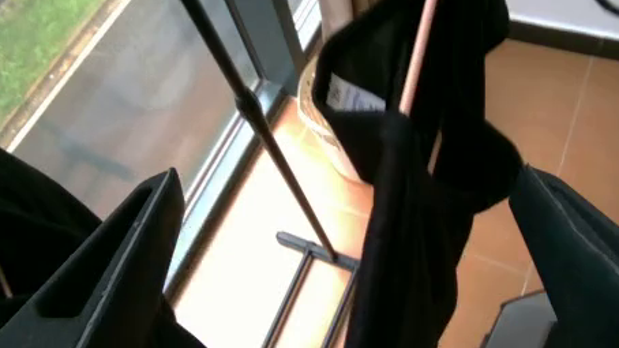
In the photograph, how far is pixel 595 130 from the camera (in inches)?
55.21

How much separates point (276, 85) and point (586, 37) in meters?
1.096

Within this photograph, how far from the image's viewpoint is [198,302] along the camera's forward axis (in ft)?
4.594

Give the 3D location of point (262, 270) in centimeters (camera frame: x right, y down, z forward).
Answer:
(-14.8, 30.8, 140.0)

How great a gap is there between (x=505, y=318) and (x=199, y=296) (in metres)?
0.909

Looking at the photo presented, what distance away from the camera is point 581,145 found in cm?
138.9

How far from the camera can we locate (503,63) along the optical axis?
161.9cm

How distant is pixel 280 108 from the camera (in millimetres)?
1716

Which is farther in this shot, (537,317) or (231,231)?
(231,231)

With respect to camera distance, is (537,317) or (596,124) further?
(596,124)

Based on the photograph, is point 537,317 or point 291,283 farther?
point 291,283

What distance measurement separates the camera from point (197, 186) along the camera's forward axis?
1.571 meters

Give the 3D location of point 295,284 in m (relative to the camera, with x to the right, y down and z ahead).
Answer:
(-0.042, 0.337, 1.336)

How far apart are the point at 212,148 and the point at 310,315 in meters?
0.684

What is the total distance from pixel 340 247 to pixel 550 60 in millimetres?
1008

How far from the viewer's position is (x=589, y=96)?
1.464 meters

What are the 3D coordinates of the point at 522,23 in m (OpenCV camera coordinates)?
(0.771, -0.541, 1.603)

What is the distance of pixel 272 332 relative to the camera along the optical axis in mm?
1282

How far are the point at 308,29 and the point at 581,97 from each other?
0.983 m

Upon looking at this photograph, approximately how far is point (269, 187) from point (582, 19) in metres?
1.209

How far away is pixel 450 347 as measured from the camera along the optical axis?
1198 millimetres
